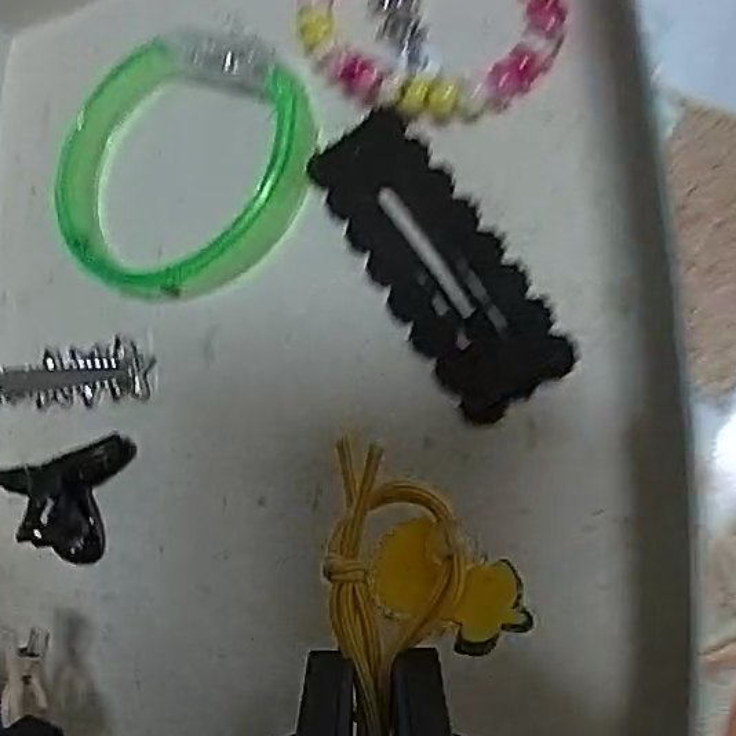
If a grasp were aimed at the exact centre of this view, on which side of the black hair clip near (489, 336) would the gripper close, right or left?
left
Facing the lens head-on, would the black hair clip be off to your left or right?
left
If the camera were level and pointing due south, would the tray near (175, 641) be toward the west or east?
east
